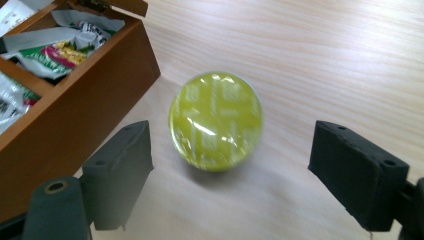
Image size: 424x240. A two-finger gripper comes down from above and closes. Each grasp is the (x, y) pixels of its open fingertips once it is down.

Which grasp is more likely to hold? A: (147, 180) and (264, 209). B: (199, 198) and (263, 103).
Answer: B

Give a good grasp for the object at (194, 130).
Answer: [[158, 141], [274, 129]]

